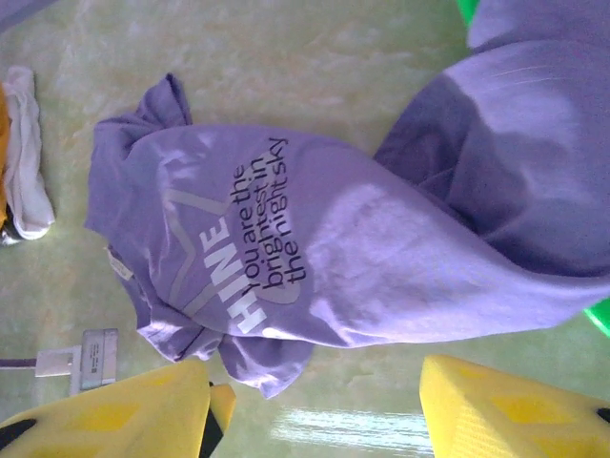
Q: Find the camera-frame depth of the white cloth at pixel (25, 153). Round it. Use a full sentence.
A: The white cloth at pixel (25, 153) has a depth from the camera of 47 centimeters.
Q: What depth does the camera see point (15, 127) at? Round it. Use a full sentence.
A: The distance between the lens and point (15, 127) is 47 centimeters.
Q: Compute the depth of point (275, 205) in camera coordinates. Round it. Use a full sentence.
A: The camera is separated from point (275, 205) by 32 centimeters.
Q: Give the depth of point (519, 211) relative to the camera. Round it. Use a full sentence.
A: The depth of point (519, 211) is 19 centimeters.
